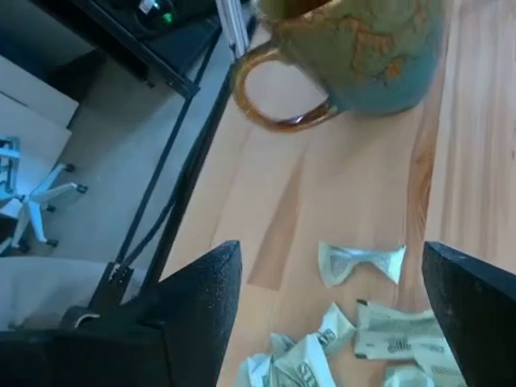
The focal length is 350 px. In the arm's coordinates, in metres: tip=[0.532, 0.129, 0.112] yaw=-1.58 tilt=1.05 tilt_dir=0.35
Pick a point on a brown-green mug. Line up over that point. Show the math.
Brown-green mug: pixel (368, 48)
Spot straight below the gripper: (423, 322)
Gap right in the image ≈ 0.014 m (measured in the arm's xy plane; from this camera angle, the point appears left of the landing spot)
Gap up in the image ≈ 0.126 m
Image right, in the arm's axes = (cos(yaw), sin(yaw)) = (cos(-1.58), sin(-1.58)) = (-0.009, -1.000)
Image up, in the arm's axes = (-sin(yaw), cos(yaw)) = (1.000, -0.009)
Move = gap right * image right + gap up * image up = 0.014 * (-0.009, -1.000) + 0.126 * (1.000, -0.009) = (0.126, -0.015) m
Target = tip + move = (0.532, 0.129) + (0.126, -0.015) = (0.658, 0.114) m
Length of the move = sqrt(0.126^2 + (-0.015)^2) = 0.127 m
Lined up already (within 0.02 m)? 0.127 >= 0.02, so no
